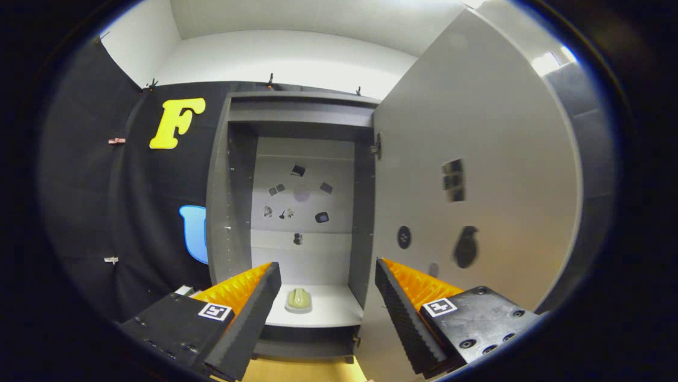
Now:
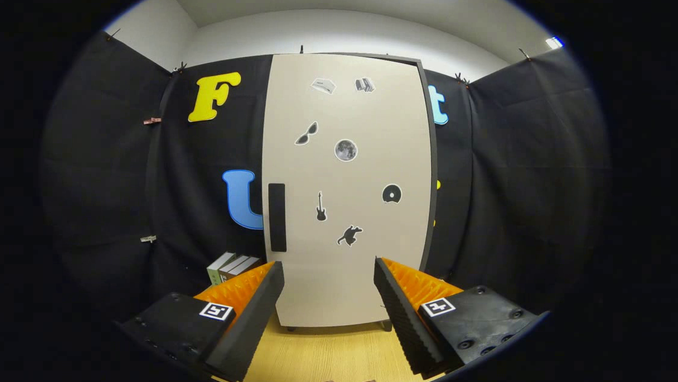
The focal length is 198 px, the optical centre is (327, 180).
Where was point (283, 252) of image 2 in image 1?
hidden
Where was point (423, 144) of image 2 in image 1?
moved
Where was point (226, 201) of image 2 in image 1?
[183, 235]
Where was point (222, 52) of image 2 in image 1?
[195, 73]
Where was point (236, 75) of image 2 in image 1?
[201, 102]
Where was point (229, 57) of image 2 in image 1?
[199, 79]
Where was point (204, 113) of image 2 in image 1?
[165, 141]
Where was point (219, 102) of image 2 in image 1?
[181, 130]
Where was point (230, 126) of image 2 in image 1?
[191, 158]
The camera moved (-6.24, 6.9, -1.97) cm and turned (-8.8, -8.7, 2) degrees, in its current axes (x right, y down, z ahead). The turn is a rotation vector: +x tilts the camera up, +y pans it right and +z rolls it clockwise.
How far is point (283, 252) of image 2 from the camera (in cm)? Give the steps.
Match in image 1: hidden, so can't triangulate
Estimated depth ≈ 32.3 cm
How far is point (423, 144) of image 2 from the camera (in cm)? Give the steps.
Match in image 1: it moved, so can't triangulate
Estimated depth ≈ 33.9 cm
